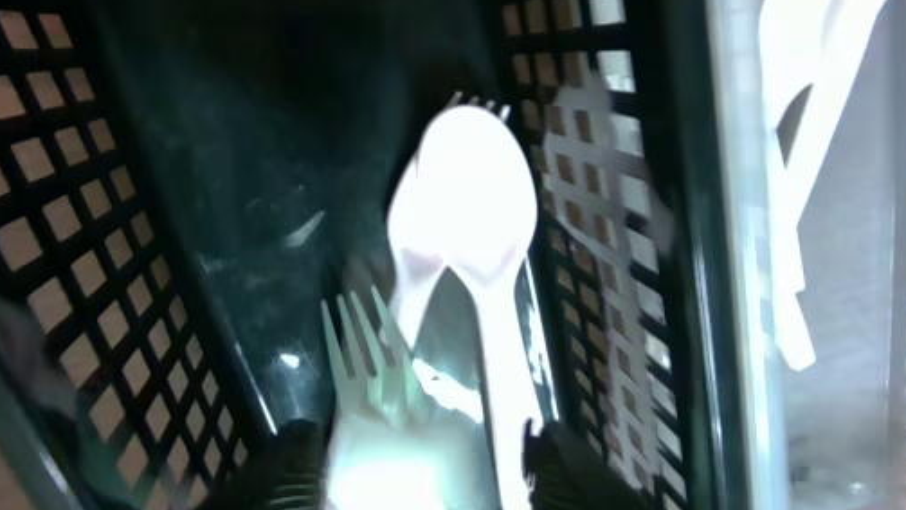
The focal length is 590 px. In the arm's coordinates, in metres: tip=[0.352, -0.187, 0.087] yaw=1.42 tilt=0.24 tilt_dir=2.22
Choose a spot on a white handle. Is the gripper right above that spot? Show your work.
White handle: pixel (512, 395)
Spot straight below the gripper: (367, 272)
Offset right in the image ≈ 0.046 m
Offset up in the image ≈ -0.042 m
Image right, in the arm's axes = (cos(yaw), sin(yaw)) = (cos(1.42), sin(1.42)) = (0.150, 0.989)
Image up, in the arm's axes = (-sin(yaw), cos(yaw)) = (-0.989, 0.150)
Move = offset right × image right + offset up × image up = 0.046 × (0.150, 0.989) + (-0.042) × (-0.989, 0.150) = (0.048, 0.039) m
Goal = tip + move = (0.352, -0.187) + (0.048, 0.039) = (0.400, -0.148) m
Distance to move = √(0.048² + 0.039²) = 0.062 m
Lined up (within 0.02 m)? 0.062 ≥ 0.02, so no
